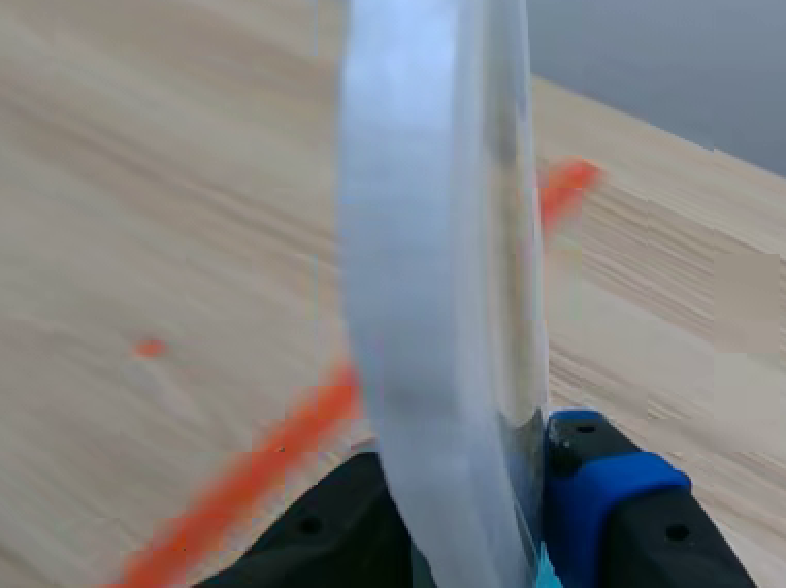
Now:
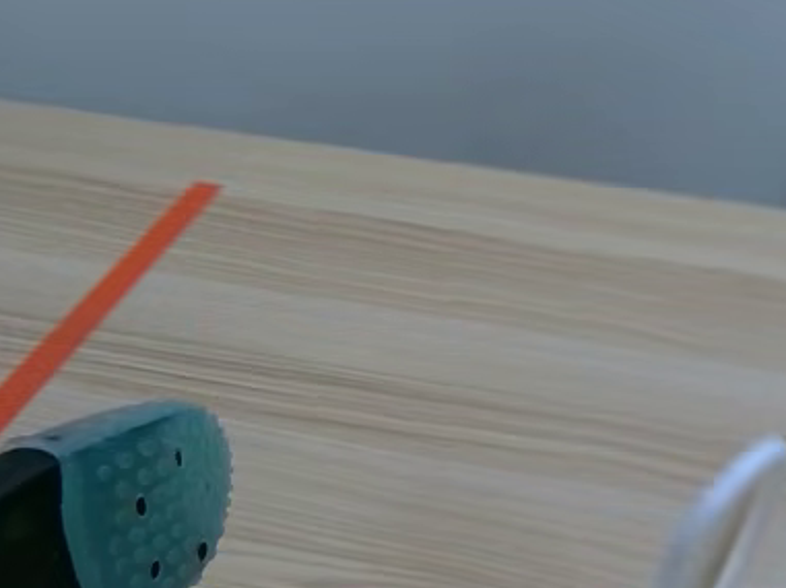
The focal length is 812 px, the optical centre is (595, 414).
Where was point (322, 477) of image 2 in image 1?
hidden
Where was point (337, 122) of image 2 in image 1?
[647, 93]
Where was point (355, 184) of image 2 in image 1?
[752, 209]
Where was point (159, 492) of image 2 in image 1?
on the gripper
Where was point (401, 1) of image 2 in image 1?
out of view
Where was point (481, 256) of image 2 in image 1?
out of view
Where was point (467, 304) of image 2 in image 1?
out of view
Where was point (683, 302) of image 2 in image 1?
out of view
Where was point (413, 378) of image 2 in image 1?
out of view
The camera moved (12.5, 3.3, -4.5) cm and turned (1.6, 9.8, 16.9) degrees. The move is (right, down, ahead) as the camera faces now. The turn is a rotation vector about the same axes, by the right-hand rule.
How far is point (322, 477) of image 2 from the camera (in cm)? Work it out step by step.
In image 1: hidden, so can't triangulate
Depth ≈ 35.5 cm
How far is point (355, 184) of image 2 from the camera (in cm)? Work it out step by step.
In image 1: (752, 209)
Lens distortion: small
Without the rotation = (752, 209) rotated by (-1.6, -9.8, -16.9) degrees = (551, 219)
Disparity in x = 551 - 355 = 196 px
Pixels from centre = 551 - 595 = -44 px
Depth = (focal length * move right - pixels from centre * move ahead) / disparity = (812 * 12.5 - (-44) * (-4.5)) / 196 = (10150 - 198) / 196 = 9952 / 196 = 50.8 cm
